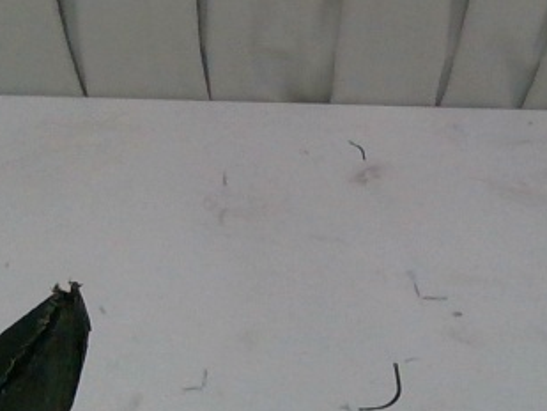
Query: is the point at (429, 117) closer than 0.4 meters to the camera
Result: no
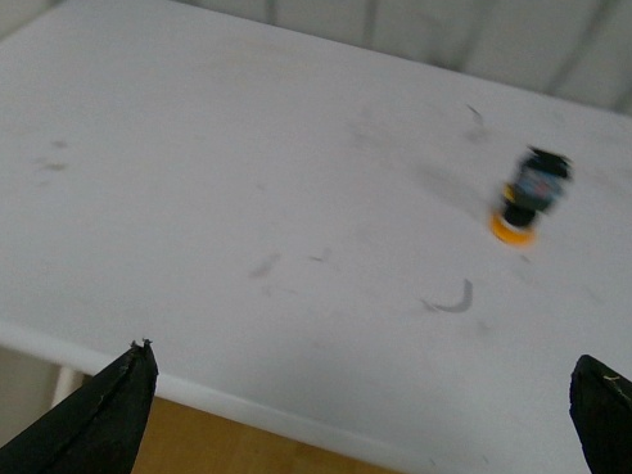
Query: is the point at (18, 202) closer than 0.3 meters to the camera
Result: no
